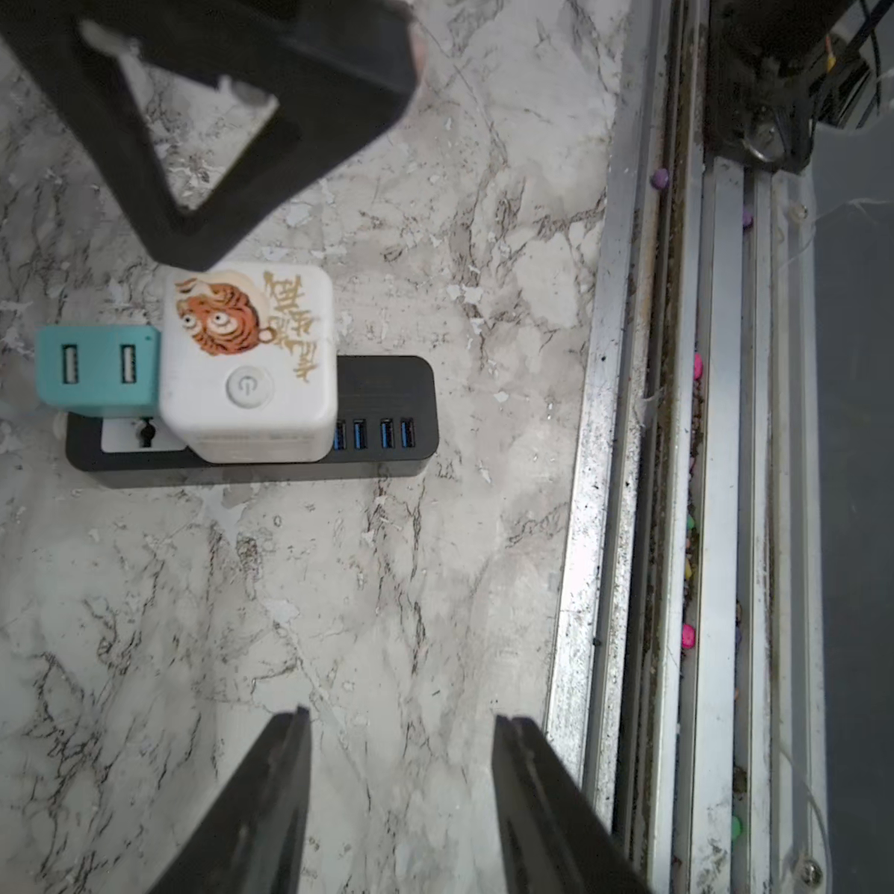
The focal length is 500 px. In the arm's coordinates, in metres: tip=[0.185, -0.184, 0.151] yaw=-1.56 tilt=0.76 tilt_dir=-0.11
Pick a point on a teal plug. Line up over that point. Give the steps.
Teal plug: at (96, 363)
Going straight down, the gripper lands at: (364, 664)
Error right in the picture ≈ -0.093 m
Error up in the picture ≈ 0.096 m
Picture right, in the arm's axes = (cos(yaw), sin(yaw)) = (cos(-1.56), sin(-1.56)) = (0.011, -1.000)
Picture up, in the arm's axes = (-sin(yaw), cos(yaw)) = (1.000, 0.011)
Move = error right * picture right + error up * picture up = -0.093 * (0.011, -1.000) + 0.096 * (1.000, 0.011) = (0.095, 0.094) m
Goal = tip + move = (0.185, -0.184) + (0.095, 0.094) = (0.280, -0.090) m
Length of the move = sqrt(0.095^2 + 0.094^2) = 0.134 m
Lined up before the move (within 0.02 m)? 0.134 >= 0.02, so no
